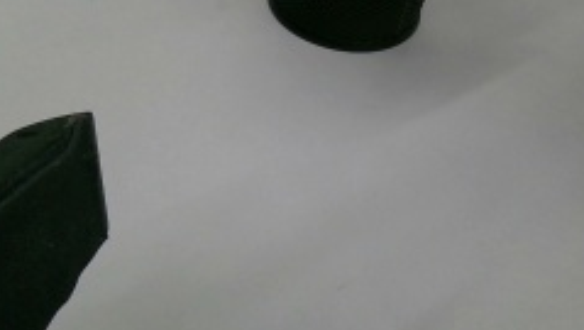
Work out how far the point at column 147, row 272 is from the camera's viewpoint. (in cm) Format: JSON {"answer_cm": 17.9}
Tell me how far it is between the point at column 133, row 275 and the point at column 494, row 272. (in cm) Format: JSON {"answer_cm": 12.6}
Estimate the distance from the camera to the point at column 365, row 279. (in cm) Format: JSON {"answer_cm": 18.4}
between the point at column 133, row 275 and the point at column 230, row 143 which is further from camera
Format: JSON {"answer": "point at column 230, row 143"}
